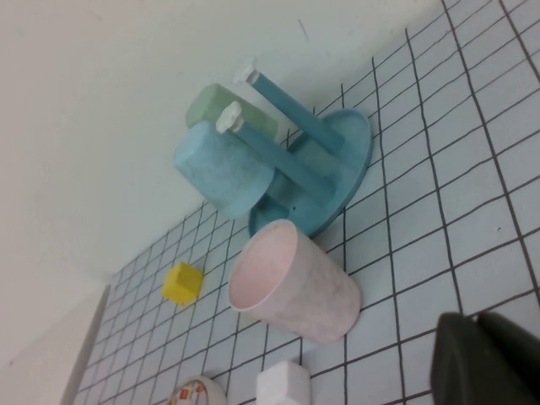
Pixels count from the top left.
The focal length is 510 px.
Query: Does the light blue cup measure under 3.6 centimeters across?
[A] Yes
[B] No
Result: [B]
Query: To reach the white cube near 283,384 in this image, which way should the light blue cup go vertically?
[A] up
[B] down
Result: [B]
